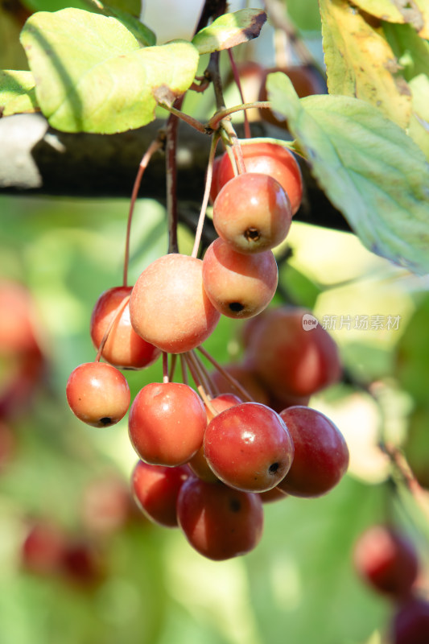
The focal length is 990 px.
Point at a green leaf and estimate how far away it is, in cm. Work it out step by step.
Location: (101, 72)
Edge pixels: (27, 55), (188, 86)
Apparent size = √((188 − 27)² + (86 − 55)²) = 164 px
True size ≈ 3.4 cm
Distance = focal length × true size ÷ apparent size = 990 × 3.4 ÷ 164 = 20.5 cm
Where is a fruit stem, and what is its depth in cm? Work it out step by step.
Location: (135, 192)
Edge pixels: (124, 286), (161, 130)
Apparent size = √((161 − 124)² + (286 − 130)²) = 160 px
True size ≈ 4.2 cm
Distance = focal length × true size ÷ apparent size = 990 × 4.2 ÷ 160 = 26.0 cm
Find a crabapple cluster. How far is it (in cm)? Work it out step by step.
Location: (217, 419)
Edge pixels: (208, 557), (243, 145)
Apparent size = √((243 − 208)² + (557 − 145)²) = 413 px
True size ≈ 9.3 cm
Distance = focal length × true size ÷ apparent size = 990 × 9.3 ÷ 413 = 22.3 cm
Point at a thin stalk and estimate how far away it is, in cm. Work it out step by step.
Location: (206, 196)
Edge pixels: (195, 257), (216, 134)
Apparent size = √((216 − 195)² + (257 − 134)²) = 125 px
True size ≈ 2.8 cm
Distance = focal length × true size ÷ apparent size = 990 × 2.8 ÷ 125 = 22.2 cm
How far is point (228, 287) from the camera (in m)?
0.202
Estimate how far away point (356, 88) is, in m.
0.246
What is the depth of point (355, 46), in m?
0.252
